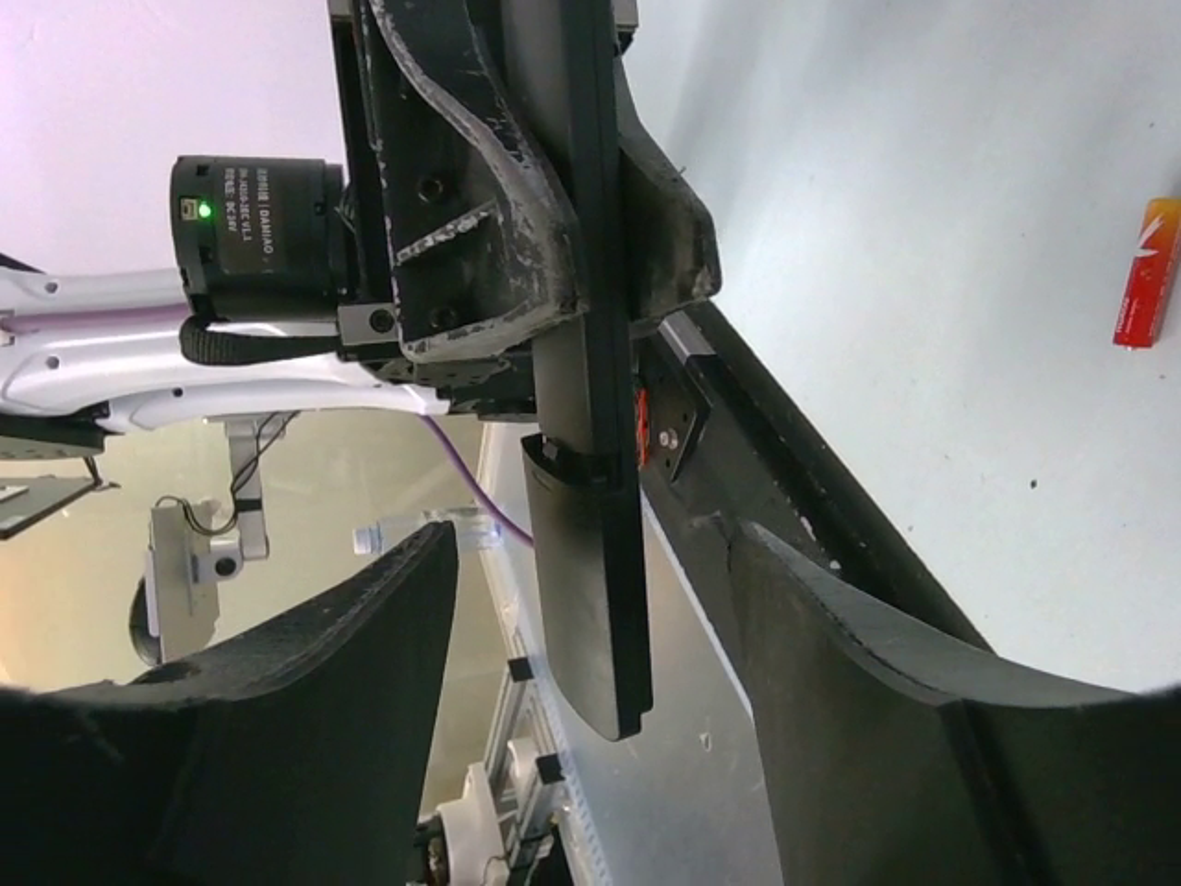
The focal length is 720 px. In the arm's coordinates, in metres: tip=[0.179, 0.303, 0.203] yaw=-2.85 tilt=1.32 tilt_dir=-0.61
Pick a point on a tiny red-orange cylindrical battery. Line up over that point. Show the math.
Tiny red-orange cylindrical battery: pixel (1154, 263)
Going straight down, the gripper lands at: (592, 529)
Offset right in the picture ≈ 0.006 m
Offset up in the picture ≈ 0.068 m
Picture right, in the arm's axes = (cos(yaw), sin(yaw)) = (cos(-2.85), sin(-2.85)) = (-0.958, -0.287)
Picture up, in the arm's axes = (-sin(yaw), cos(yaw)) = (0.287, -0.958)
Move = offset right * picture right + offset up * picture up = 0.006 * (-0.958, -0.287) + 0.068 * (0.287, -0.958) = (0.014, -0.067) m
Target = tip + move = (0.179, 0.303) + (0.014, -0.067) = (0.193, 0.236) m
Distance to move = sqrt(0.014^2 + (-0.067)^2) = 0.068 m
Lined up already (within 0.02 m)? 0.068 >= 0.02, so no
